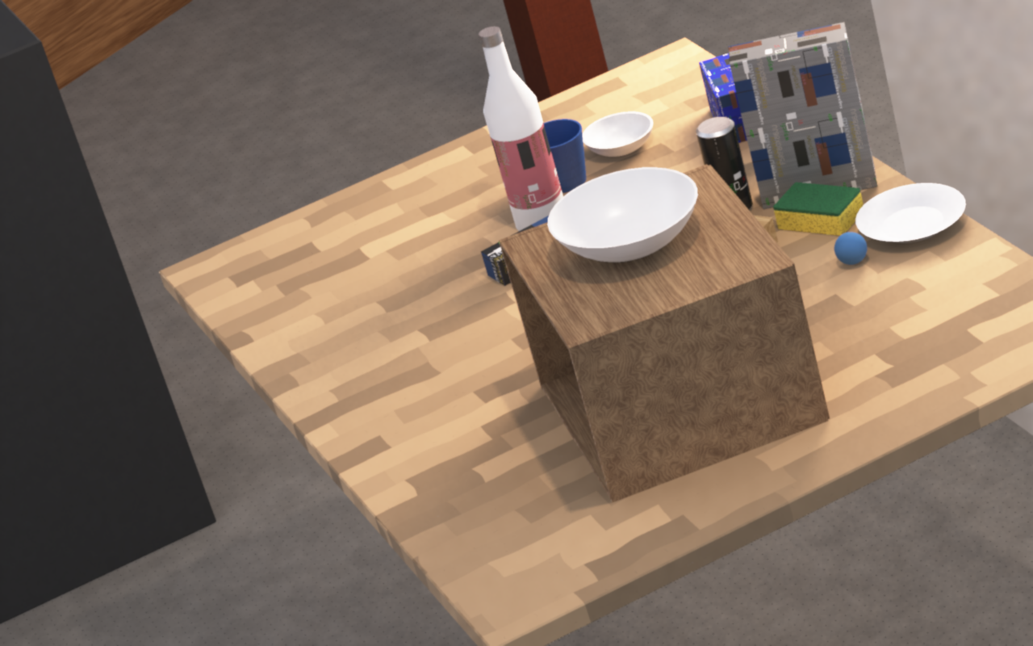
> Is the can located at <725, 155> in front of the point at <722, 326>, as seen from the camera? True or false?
False.
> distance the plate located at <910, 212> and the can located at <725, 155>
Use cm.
Around 26 centimeters.
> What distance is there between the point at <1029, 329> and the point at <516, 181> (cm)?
Around 81 centimeters.
